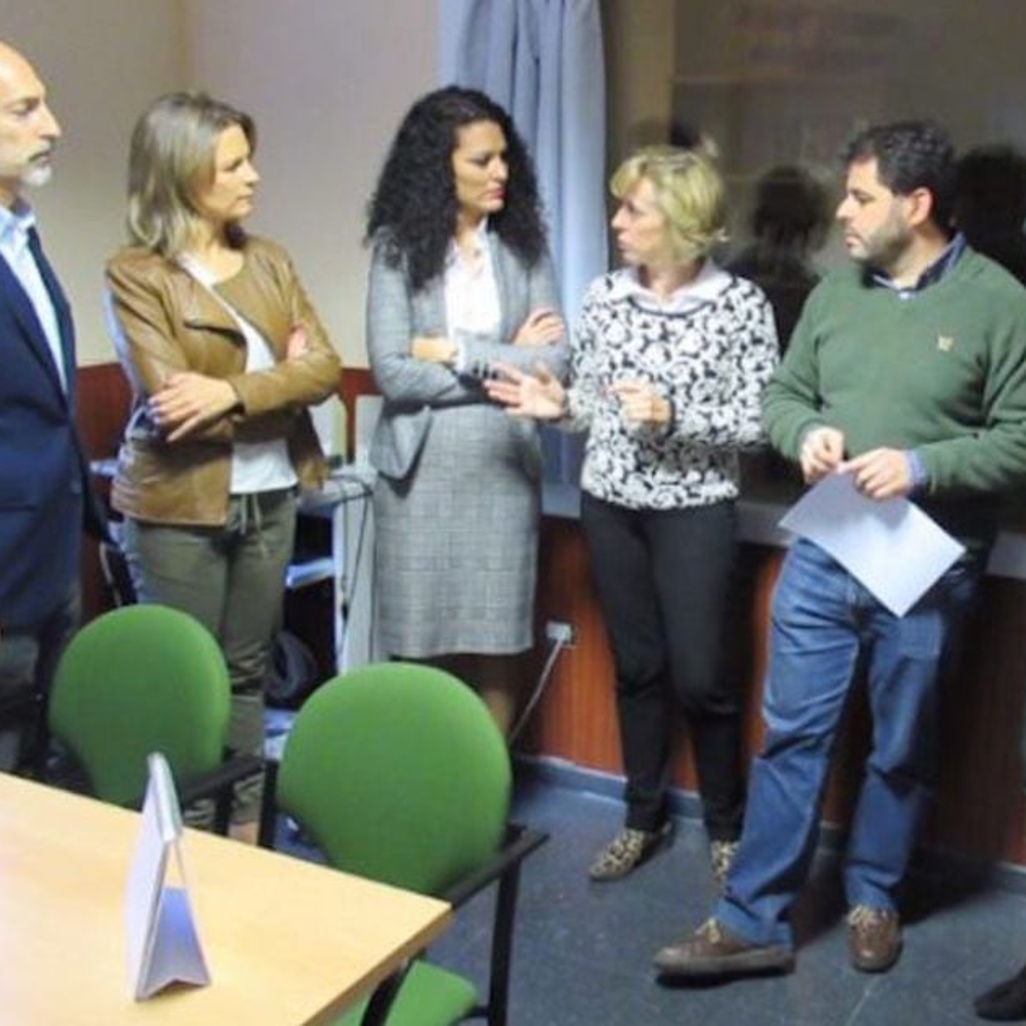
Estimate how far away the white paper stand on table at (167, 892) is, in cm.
113.9
